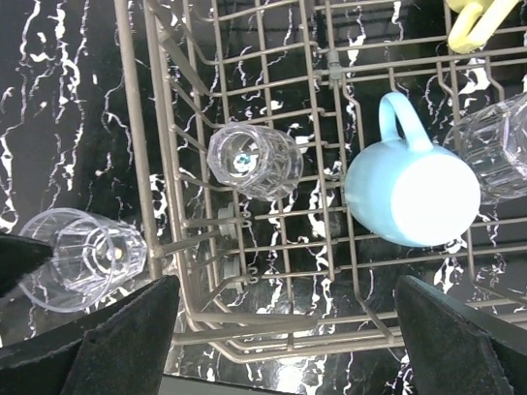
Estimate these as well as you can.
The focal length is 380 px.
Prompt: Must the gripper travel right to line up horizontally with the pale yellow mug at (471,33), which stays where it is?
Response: yep

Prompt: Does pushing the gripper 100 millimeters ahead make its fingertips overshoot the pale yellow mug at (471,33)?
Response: nope

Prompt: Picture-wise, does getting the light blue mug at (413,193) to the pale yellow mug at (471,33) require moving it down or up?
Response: up

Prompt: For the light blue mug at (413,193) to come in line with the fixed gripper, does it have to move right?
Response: nope

